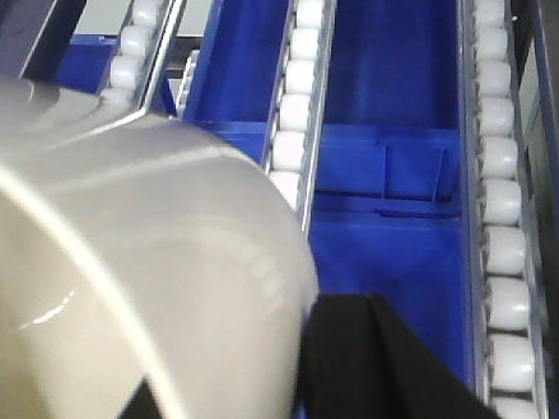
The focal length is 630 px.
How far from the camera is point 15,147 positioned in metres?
0.07

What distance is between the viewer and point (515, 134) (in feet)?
1.51

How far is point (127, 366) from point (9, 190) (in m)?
0.10

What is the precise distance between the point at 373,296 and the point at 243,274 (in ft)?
0.10

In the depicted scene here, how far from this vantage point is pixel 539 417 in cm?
36.4

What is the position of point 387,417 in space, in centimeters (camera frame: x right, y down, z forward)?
(1.5, 2.8, 8.7)

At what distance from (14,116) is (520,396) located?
35.9 centimetres

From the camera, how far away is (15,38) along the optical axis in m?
0.52

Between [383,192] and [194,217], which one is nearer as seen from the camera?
[194,217]

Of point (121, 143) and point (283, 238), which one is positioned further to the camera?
point (283, 238)

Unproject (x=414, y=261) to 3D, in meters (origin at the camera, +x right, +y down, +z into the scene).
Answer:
(0.171, 0.065, 0.802)

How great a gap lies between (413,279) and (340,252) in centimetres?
10.7

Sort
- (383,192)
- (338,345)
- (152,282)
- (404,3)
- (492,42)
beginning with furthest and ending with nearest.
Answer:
(404,3) → (383,192) → (492,42) → (338,345) → (152,282)

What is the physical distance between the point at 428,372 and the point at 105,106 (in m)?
0.07

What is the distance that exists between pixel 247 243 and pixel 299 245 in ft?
0.08

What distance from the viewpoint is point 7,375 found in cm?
16.4

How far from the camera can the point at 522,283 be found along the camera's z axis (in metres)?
0.40

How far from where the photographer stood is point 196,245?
85 millimetres

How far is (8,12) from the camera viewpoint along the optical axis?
1.783 ft

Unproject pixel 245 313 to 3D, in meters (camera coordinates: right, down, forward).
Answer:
(-0.005, 0.015, 0.089)

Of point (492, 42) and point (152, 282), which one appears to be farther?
point (492, 42)

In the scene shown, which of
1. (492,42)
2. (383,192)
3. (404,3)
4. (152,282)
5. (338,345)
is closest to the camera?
(152,282)

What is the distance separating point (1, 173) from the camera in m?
0.07
